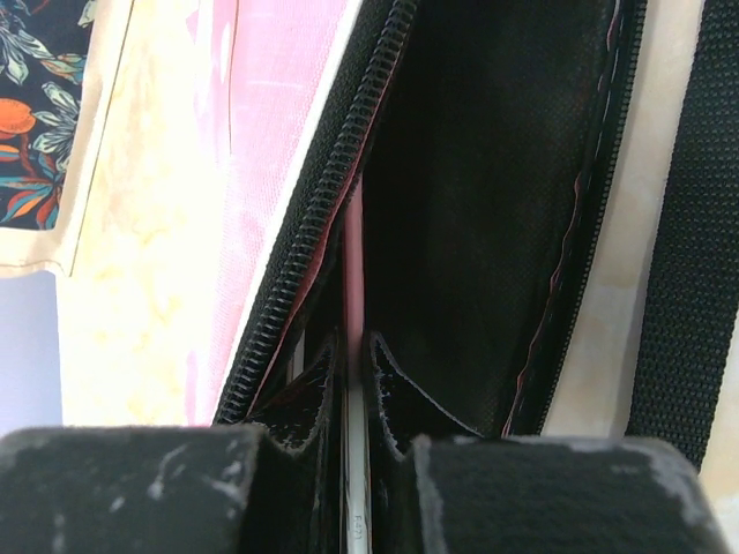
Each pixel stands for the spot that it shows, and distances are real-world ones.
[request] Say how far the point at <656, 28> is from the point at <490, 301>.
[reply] 85 millimetres.
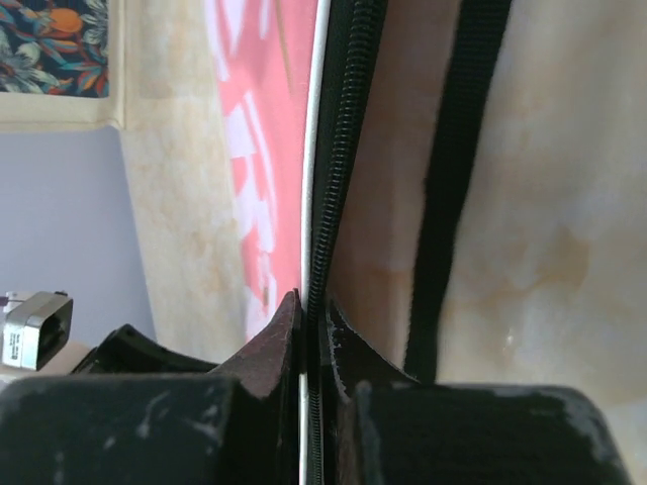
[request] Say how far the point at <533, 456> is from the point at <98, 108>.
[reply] 654 millimetres.
